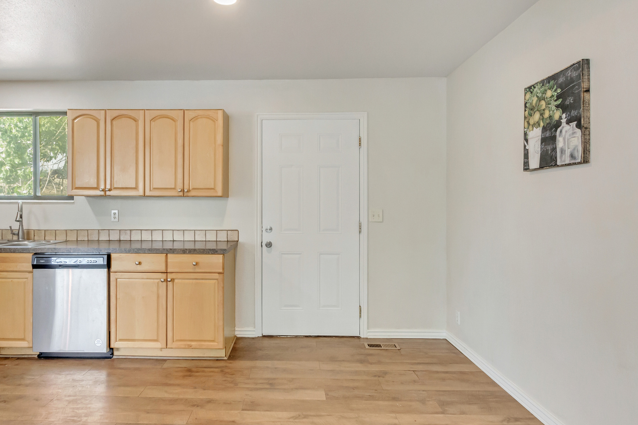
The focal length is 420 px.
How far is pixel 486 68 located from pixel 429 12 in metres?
0.82

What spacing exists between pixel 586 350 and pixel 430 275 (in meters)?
1.91

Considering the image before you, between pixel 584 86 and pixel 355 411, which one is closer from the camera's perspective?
pixel 584 86

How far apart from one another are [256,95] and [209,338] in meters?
2.25

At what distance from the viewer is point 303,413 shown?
2558 mm

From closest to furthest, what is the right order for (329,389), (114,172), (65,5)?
(65,5)
(329,389)
(114,172)

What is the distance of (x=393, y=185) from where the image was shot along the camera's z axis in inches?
161

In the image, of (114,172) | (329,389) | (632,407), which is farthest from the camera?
(114,172)

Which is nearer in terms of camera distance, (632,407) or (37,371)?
(632,407)

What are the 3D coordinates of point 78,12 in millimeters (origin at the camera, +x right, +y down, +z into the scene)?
(-1485, -1230, 2468)

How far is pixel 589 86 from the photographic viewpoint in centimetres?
219

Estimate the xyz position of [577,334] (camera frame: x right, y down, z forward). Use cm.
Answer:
(130, 62, 230)

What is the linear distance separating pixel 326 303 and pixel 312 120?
1.75 m

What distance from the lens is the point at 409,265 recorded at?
4.11 m

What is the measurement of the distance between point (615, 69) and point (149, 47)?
2863mm

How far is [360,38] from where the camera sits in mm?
3042

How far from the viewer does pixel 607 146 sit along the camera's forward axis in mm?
2082

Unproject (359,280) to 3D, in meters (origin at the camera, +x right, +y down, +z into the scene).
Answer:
(0.36, 0.64, 4.08)

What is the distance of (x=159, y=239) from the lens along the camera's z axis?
3928 mm

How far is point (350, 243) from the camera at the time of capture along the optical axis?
4068 millimetres

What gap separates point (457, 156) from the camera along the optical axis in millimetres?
3847

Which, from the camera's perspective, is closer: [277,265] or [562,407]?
[562,407]

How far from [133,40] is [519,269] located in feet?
10.0
